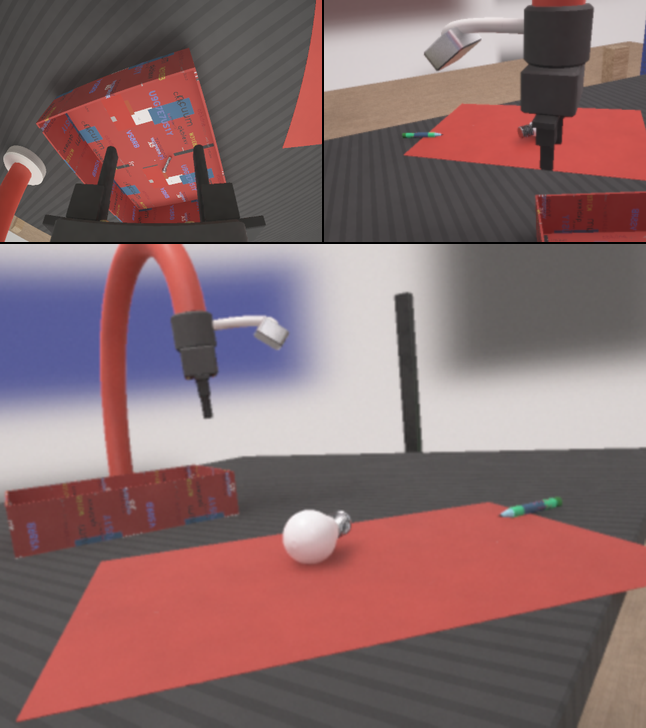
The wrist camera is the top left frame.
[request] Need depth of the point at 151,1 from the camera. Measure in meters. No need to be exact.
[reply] Around 0.20 meters
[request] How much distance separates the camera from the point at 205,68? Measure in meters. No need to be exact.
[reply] Around 0.25 meters
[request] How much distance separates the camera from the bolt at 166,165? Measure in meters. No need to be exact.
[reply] Around 0.33 meters
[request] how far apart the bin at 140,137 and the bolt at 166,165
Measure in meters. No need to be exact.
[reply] Around 0.06 meters
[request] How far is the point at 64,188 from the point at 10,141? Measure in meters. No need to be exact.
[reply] Around 0.14 meters
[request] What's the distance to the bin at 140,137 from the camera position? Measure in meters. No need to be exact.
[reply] Around 0.31 meters
